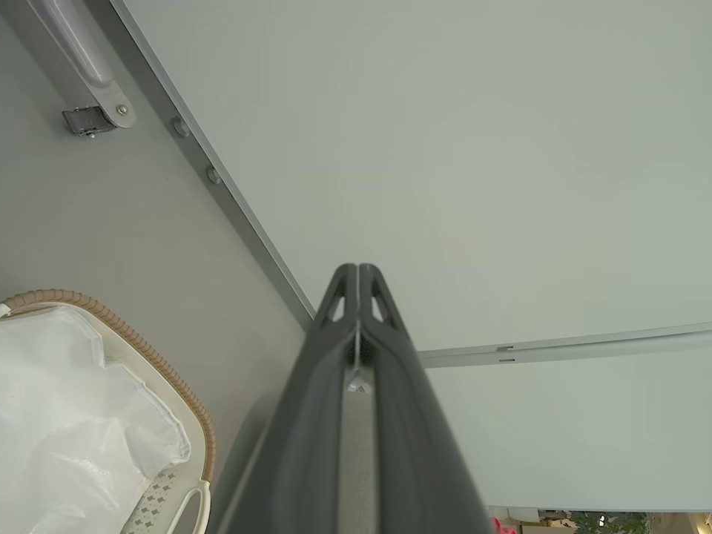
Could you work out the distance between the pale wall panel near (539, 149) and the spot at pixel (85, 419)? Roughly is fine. ~67 centimetres
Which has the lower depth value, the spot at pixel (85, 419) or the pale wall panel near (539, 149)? the spot at pixel (85, 419)
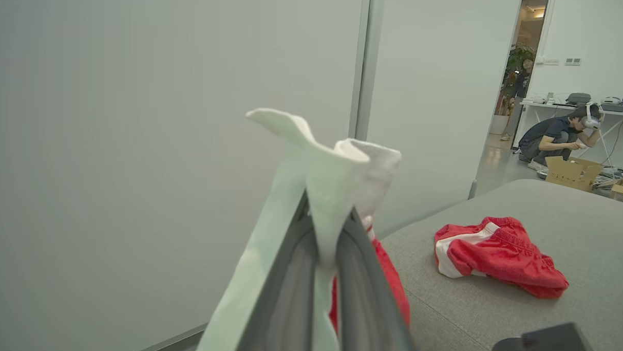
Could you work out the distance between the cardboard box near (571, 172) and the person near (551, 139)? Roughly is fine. ~53 centimetres
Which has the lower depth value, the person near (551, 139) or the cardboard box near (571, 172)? the cardboard box
